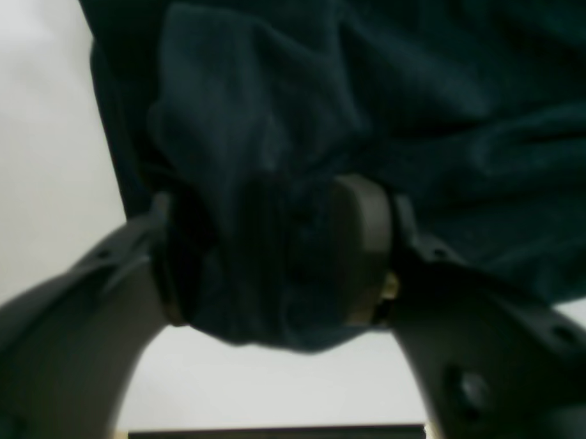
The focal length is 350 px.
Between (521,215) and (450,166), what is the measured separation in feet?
0.124

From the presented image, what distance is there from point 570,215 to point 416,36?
0.305 ft

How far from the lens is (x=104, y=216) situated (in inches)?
6.72

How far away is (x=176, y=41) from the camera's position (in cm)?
11.5

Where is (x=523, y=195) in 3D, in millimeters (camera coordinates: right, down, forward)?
(90, -9, 139)

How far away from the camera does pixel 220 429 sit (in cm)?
20.4

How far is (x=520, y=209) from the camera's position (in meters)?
0.140

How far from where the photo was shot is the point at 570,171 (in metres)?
0.137

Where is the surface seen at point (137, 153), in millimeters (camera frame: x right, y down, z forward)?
(-60, -26, 132)

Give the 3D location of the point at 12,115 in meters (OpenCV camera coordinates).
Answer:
(-0.135, -0.050, 0.160)

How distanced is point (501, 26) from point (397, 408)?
0.196 meters

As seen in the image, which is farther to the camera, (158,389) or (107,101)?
(158,389)

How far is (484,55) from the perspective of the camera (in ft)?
0.452

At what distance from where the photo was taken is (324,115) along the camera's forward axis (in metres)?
0.125

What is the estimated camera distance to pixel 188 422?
201 mm

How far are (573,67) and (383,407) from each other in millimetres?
189

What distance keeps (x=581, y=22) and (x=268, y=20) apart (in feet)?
0.399

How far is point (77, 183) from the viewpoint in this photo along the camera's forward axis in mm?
167

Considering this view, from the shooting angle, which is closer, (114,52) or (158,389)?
(114,52)

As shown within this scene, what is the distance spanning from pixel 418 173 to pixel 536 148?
0.152ft
